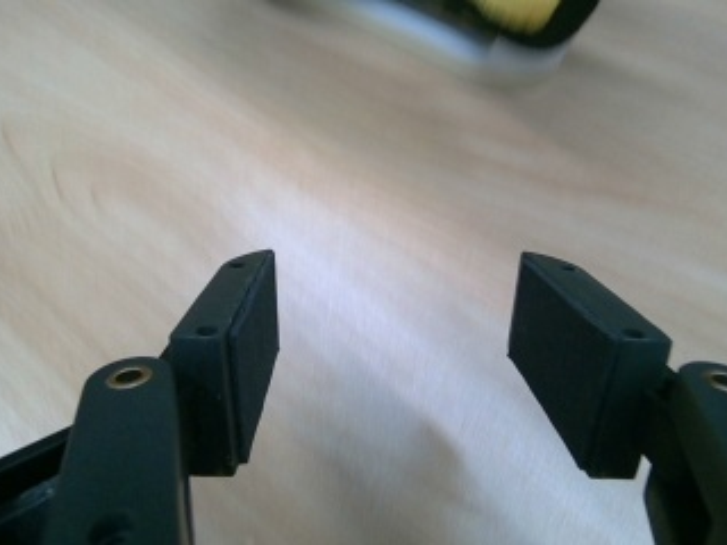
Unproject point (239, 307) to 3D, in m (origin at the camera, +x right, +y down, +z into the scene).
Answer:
(-0.019, 0.006, 0.077)

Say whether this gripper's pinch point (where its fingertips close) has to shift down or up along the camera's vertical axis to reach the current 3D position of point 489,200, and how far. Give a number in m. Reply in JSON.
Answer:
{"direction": "up", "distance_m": 0.031}

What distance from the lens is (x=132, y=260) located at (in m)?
0.146

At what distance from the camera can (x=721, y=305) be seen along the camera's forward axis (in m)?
0.154

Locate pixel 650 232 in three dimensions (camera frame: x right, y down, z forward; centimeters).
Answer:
(9.8, -1.4, 16.9)

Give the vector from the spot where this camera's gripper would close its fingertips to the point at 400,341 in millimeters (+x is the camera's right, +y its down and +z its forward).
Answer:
(3, 13, 25)

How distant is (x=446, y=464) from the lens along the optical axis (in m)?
0.120

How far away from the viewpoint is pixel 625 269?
159 millimetres

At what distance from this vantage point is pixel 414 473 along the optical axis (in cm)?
11.9

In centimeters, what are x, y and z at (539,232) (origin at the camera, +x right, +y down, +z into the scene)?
(5.8, -1.3, 16.5)

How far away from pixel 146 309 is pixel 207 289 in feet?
0.211

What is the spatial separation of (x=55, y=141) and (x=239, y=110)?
65 mm

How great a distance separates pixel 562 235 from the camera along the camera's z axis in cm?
16.5

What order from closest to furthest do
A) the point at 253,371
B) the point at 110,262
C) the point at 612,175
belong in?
the point at 253,371 < the point at 110,262 < the point at 612,175

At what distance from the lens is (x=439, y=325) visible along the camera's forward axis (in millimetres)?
141

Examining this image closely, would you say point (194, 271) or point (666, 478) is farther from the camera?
point (194, 271)

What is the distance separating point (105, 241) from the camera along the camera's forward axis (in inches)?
5.85

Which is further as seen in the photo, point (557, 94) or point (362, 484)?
point (557, 94)

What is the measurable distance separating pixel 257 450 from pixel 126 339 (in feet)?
0.157

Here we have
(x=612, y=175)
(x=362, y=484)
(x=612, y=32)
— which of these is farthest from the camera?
(x=612, y=32)

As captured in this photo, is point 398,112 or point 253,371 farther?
point 398,112

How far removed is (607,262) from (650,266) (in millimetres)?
15

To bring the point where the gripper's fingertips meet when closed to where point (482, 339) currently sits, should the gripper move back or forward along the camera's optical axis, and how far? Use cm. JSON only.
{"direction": "forward", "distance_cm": 2.8}

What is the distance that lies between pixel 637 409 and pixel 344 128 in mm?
144

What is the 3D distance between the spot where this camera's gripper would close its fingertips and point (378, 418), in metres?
0.033

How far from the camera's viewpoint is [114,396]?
61mm

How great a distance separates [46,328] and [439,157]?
0.137 meters
